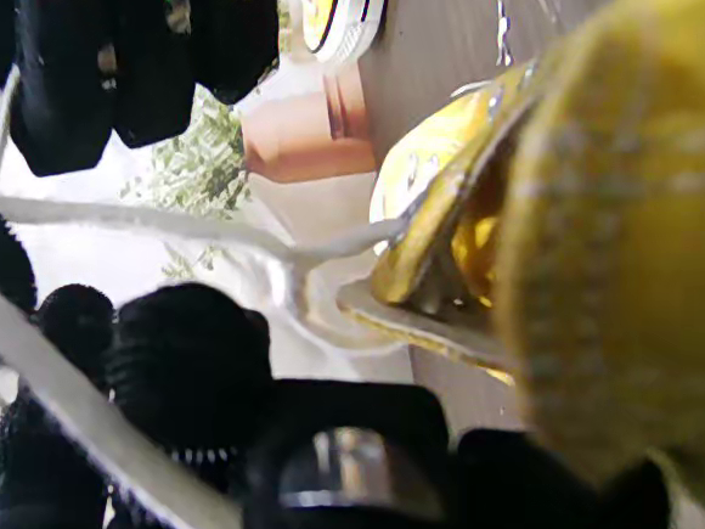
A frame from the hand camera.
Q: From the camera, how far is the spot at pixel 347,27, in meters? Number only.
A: 0.435
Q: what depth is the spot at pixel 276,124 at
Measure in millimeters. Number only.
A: 555
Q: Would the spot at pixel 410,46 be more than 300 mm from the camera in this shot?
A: Yes.
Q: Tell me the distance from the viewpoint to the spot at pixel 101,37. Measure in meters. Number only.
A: 0.119
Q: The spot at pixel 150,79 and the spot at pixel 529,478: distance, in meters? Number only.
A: 0.100
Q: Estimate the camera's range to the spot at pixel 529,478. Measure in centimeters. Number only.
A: 8.9
